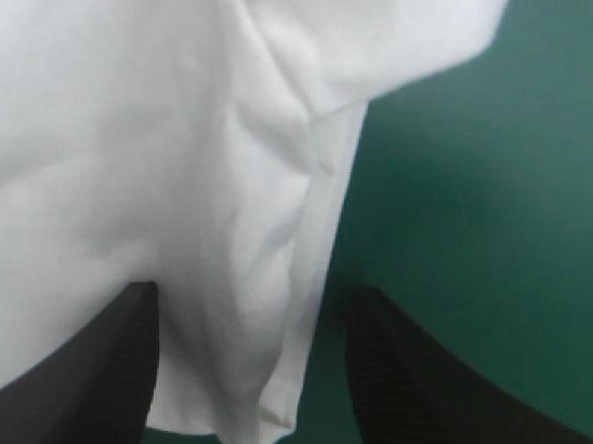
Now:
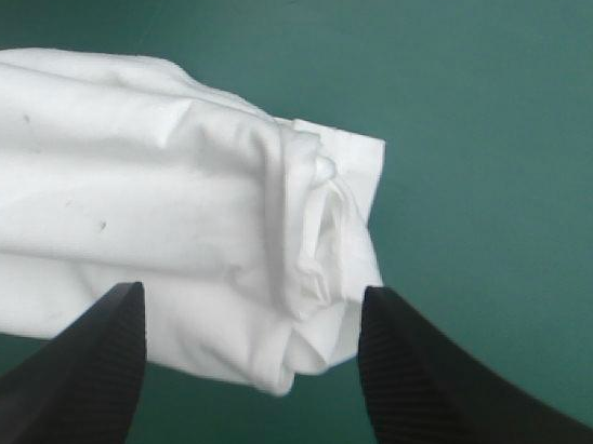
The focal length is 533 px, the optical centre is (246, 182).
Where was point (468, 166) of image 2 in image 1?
out of view
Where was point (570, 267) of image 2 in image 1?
out of view
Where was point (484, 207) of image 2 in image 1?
out of view
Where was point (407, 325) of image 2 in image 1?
on the gripper
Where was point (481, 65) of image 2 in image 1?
out of view
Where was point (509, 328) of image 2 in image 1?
out of view
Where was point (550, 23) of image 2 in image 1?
out of view
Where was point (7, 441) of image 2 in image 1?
on the gripper
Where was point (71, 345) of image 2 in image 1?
on the gripper
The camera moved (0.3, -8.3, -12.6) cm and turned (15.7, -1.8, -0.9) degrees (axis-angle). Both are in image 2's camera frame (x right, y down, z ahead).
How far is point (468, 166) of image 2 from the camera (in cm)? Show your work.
Same point in image 1: out of view, so can't triangulate
Depth by eye ≈ 21.7 cm
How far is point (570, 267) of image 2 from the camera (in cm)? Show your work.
Same point in image 1: out of view, so can't triangulate
Depth by eye ≈ 22.0 cm
